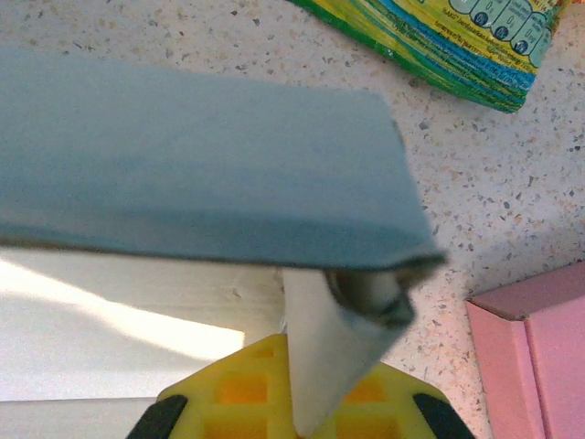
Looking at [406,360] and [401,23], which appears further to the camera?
[406,360]

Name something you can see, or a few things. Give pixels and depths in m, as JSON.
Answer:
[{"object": "paper box", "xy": [184, 173], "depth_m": 0.096}, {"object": "flat pink box", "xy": [539, 337], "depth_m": 0.125}]

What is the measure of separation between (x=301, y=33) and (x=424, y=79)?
1.97 inches

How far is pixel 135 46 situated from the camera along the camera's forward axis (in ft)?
0.41

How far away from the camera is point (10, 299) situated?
0.12 meters

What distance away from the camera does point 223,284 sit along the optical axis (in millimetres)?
127

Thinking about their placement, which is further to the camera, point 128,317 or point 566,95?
point 566,95

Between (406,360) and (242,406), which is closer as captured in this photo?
(242,406)

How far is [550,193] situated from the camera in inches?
6.16

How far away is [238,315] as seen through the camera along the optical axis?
130 millimetres

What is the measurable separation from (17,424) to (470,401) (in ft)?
0.58

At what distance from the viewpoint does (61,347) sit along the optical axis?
0.12m

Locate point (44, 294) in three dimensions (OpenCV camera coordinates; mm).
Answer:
(-84, 24, 119)

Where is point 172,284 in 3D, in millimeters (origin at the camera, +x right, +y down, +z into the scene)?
(-43, 22, 125)

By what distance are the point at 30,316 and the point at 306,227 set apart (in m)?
0.10

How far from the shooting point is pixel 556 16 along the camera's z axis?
11.9cm

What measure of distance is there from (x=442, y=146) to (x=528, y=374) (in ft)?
0.30

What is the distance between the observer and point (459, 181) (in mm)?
149
